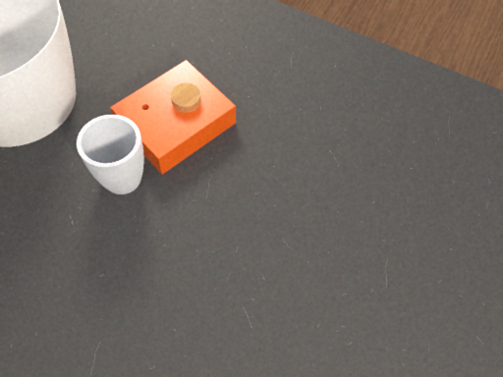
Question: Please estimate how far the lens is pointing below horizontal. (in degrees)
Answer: 61°

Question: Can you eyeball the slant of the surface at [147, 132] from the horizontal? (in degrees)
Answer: 0°

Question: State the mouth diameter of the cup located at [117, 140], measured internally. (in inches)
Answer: 1.8 inches

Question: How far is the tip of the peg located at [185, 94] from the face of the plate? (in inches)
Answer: 0.4 inches

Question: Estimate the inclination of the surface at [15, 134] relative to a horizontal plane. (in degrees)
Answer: 80°

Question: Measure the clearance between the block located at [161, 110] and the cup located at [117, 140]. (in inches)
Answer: 0.3 inches

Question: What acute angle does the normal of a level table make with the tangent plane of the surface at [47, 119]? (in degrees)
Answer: 10°

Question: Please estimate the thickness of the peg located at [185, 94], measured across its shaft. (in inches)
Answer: 1.1 inches

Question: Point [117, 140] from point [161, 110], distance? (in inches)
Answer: 2.1 inches

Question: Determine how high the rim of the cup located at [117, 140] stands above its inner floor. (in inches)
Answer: 2.4 inches

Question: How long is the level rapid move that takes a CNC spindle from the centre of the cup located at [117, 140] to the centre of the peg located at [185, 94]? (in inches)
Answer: 3.6 inches

